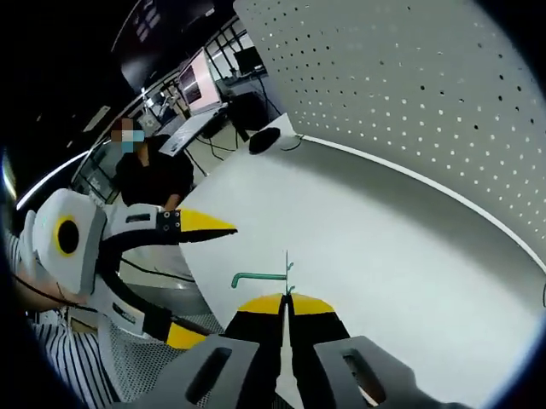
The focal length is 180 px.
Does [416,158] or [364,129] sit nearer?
[416,158]

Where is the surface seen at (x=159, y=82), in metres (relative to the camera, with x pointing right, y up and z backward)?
(-3.771, 3.886, -3.483)

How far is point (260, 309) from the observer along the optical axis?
0.263 feet

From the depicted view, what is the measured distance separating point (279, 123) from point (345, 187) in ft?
1.132

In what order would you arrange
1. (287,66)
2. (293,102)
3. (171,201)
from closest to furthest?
(287,66), (293,102), (171,201)

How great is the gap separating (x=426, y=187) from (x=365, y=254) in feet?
0.508

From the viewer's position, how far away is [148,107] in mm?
3689

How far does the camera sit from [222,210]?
36.4 cm

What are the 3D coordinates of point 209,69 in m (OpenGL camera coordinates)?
(-0.245, 0.463, -0.426)

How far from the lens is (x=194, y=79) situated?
0.508 meters

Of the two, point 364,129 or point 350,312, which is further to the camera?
point 364,129

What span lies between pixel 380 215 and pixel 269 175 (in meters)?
0.233

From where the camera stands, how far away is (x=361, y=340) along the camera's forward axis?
52mm

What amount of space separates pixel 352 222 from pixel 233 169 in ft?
1.081

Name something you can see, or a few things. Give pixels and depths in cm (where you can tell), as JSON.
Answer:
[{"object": "person", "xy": [146, 175], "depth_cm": 67.5}, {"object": "plate", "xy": [426, 84]}]

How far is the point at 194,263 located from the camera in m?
0.306

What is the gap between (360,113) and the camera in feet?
0.772

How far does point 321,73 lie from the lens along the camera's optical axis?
0.222 meters
